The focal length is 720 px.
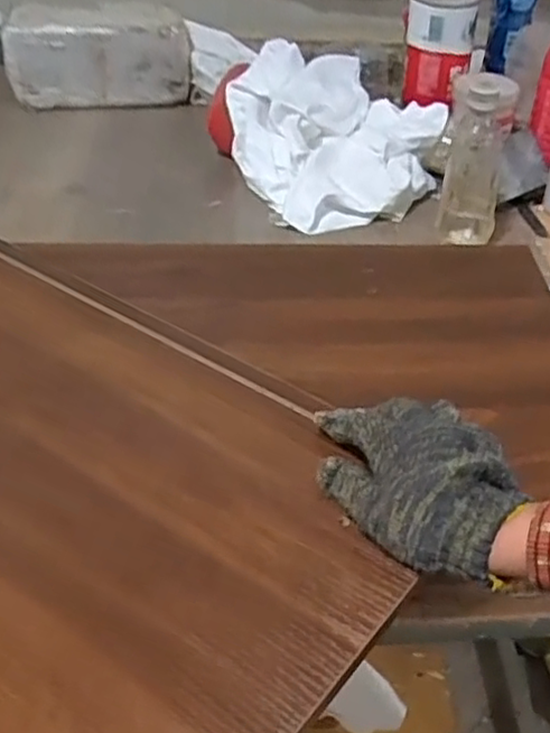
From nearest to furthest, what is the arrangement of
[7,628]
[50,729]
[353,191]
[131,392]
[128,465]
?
[50,729] < [7,628] < [128,465] < [131,392] < [353,191]

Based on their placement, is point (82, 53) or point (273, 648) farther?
point (82, 53)

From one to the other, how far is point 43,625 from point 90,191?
0.604m

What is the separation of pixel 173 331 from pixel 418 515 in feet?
0.880

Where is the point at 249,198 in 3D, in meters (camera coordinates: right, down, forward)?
(-0.025, -0.186, 0.873)

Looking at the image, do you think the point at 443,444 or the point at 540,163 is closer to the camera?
the point at 443,444

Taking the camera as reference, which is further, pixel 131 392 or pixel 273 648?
pixel 131 392

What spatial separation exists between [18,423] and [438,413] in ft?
0.882

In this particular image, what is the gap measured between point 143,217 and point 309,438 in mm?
480

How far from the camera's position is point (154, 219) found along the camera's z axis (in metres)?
0.866

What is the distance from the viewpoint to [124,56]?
1013mm

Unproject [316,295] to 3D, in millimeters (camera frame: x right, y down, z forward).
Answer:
(37, -57, 621)

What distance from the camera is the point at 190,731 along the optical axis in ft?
1.041

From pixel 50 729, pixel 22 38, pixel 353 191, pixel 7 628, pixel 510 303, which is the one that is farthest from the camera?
pixel 22 38

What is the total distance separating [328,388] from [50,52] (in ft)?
2.287

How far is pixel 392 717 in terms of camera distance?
1.039m

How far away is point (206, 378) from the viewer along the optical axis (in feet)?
1.697

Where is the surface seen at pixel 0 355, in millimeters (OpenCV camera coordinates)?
(-189, -3, 534)

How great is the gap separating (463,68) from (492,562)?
0.744 m

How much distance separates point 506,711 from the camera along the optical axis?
1166 millimetres

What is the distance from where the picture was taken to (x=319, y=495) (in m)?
0.424

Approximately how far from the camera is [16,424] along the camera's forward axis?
482 millimetres

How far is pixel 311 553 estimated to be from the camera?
0.395 m
